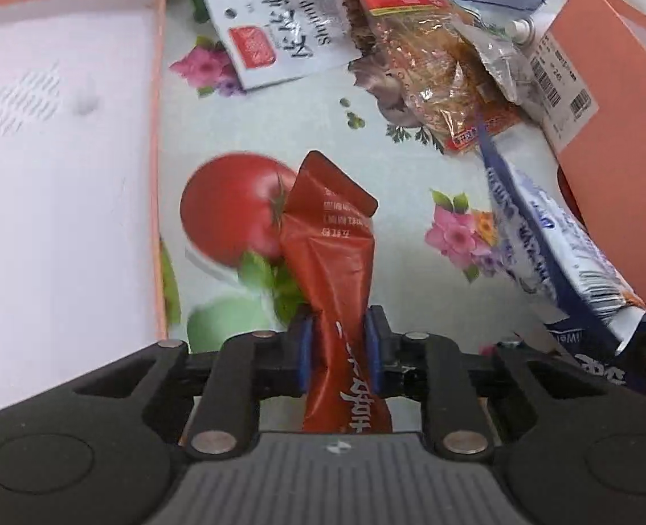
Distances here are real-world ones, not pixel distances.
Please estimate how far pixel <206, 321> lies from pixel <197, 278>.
roughly 2.0 centimetres
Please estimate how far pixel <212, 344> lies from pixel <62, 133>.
roughly 14.2 centimetres
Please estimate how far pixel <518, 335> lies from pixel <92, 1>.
roughly 35.2 centimetres
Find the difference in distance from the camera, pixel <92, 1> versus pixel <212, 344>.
roughly 5.1 centimetres
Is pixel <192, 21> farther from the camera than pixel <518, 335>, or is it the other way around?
pixel <192, 21>
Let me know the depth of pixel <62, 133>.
roughly 19.6 centimetres
